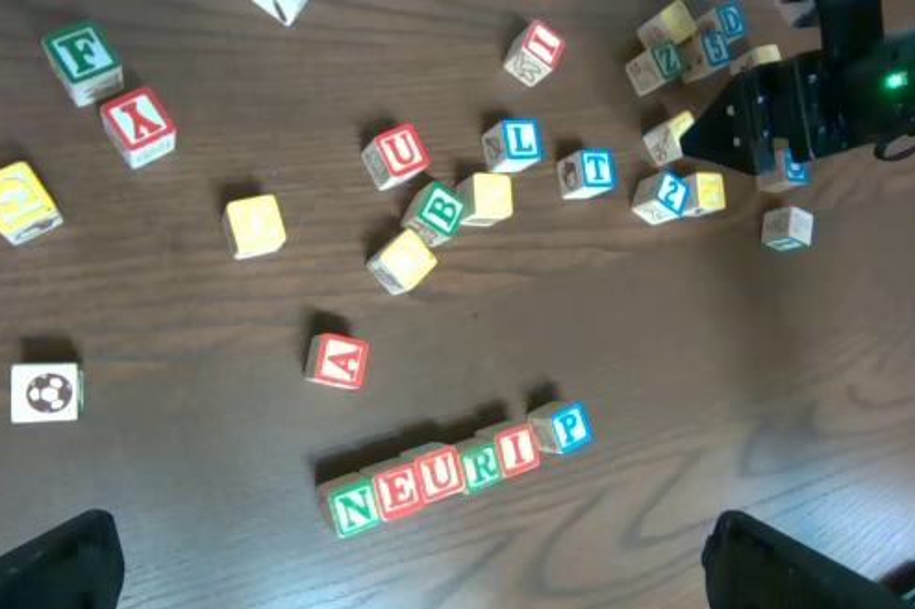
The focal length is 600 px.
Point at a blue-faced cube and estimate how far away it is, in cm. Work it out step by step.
Position in the image: (512, 145)
Opposite edges: (483, 150), (542, 140)
Size in the image = √((542 - 483)² + (150 - 140)²) = 60 px
True size ≈ 4.3 cm
Distance from the camera = focal length × true size / size in the image = 600 × 4.3 / 60 = 43.0 cm
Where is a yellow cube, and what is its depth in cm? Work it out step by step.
Position in the image: (252, 224)
Opposite edges: (246, 198), (260, 253)
Size in the image = √((260 - 246)² + (253 - 198)²) = 57 px
True size ≈ 3.4 cm
Distance from the camera = focal length × true size / size in the image = 600 × 3.4 / 57 = 35.8 cm
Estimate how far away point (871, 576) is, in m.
0.60
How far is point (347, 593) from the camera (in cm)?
39.8
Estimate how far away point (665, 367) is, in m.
0.52
